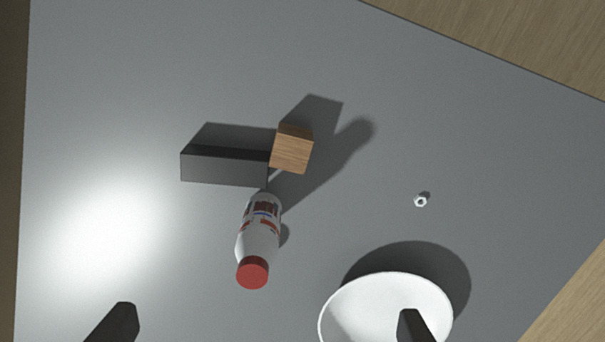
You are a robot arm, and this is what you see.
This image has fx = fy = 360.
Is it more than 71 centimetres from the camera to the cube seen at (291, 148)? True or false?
False.
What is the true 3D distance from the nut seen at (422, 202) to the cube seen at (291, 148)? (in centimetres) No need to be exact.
18 centimetres.
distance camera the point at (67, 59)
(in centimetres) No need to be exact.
37 centimetres.
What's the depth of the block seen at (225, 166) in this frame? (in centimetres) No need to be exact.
39 centimetres.
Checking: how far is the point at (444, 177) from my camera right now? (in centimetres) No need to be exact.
43 centimetres.
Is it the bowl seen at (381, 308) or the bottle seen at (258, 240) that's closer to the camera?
The bottle.
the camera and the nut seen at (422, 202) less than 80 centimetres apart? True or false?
True.
